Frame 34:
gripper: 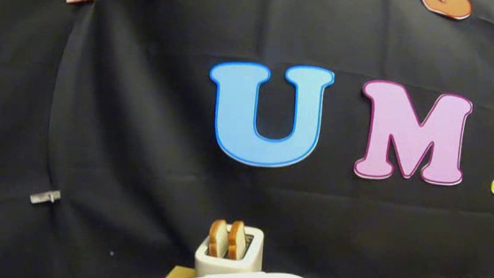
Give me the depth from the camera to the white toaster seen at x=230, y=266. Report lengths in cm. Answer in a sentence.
It's roughly 51.9 cm from the lens.

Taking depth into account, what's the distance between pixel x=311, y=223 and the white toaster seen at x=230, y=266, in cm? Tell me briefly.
About 30.0 cm apart.

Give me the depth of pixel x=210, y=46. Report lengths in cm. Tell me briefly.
About 77.6 cm from the camera.

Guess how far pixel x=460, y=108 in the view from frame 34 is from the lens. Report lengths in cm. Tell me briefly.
Close to 65.5 cm.

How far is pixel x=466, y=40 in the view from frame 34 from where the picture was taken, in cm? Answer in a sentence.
I'd estimate 64.4 cm.

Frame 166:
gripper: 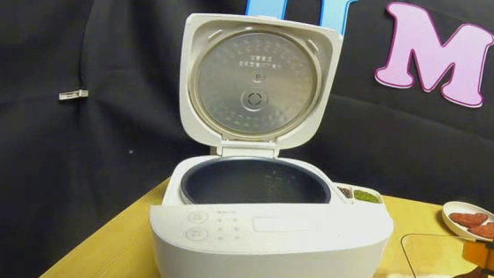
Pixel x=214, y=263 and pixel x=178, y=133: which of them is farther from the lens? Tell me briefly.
Probably pixel x=178, y=133.

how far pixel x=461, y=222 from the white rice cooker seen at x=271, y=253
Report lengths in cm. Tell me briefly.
Around 65.1 cm.

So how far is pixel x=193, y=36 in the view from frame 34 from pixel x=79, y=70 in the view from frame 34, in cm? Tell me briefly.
37.3 cm or so.

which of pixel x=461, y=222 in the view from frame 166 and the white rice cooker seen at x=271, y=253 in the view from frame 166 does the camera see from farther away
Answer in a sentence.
Pixel x=461, y=222 in the view from frame 166 lies farther out.

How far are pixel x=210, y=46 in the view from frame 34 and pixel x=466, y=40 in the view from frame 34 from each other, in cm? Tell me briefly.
~77.8 cm

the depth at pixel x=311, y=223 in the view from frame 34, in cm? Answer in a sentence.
It's roughly 72.3 cm from the lens.

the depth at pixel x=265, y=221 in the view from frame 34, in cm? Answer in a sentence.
I'd estimate 74.1 cm.

